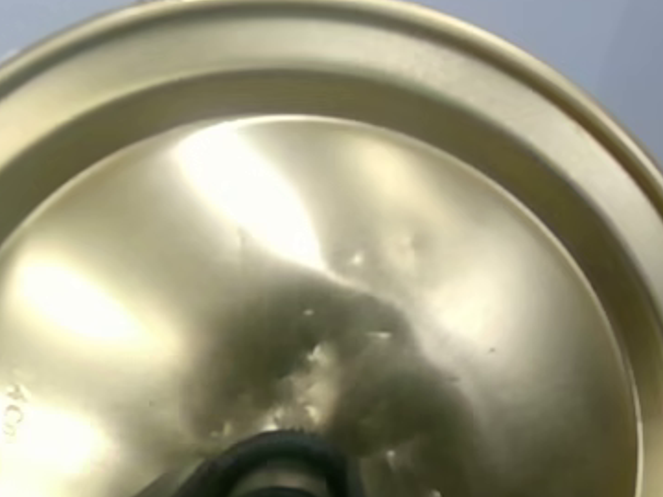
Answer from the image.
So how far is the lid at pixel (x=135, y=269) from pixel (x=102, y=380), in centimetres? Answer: It comes to 2.4 cm.
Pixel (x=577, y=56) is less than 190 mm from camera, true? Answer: no
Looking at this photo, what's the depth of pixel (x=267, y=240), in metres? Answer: Close to 0.153 m.
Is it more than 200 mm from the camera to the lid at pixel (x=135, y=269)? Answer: no
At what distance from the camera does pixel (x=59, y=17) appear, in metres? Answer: I'd say 0.281 m.
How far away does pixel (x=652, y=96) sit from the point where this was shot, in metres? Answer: It's roughly 0.449 m from the lens.
